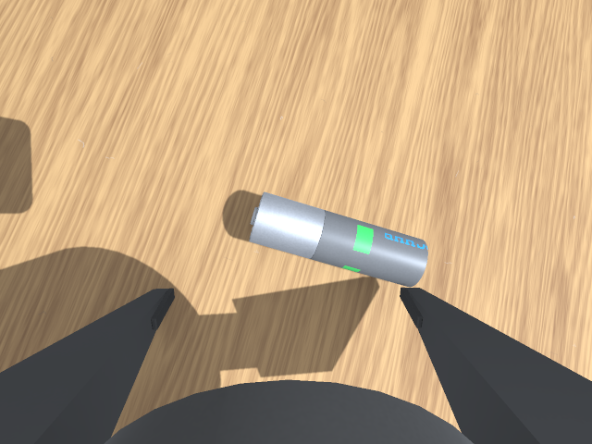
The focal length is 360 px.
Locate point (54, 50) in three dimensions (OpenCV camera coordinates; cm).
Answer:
(-10.4, -7.4, 15.4)

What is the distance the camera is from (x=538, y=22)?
20.2 centimetres

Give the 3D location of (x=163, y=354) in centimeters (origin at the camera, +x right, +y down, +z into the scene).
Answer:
(-5.1, 5.1, 13.9)

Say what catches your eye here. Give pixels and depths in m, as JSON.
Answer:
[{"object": "battery", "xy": [338, 240], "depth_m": 0.138}]

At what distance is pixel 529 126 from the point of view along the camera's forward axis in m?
0.188

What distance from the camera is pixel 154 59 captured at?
16.1cm

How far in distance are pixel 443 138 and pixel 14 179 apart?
190 mm

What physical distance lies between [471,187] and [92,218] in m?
0.171

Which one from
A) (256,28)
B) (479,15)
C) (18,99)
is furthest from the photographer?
(479,15)

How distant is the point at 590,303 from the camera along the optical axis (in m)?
0.175

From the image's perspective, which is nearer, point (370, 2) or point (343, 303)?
point (343, 303)

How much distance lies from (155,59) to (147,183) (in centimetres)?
5.8

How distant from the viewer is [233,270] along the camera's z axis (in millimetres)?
150

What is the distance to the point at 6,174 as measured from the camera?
142 mm

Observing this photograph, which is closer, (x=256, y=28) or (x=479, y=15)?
(x=256, y=28)

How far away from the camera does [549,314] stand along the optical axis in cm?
17.0

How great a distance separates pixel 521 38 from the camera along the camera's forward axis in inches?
7.80

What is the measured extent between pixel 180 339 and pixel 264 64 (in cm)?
12.7
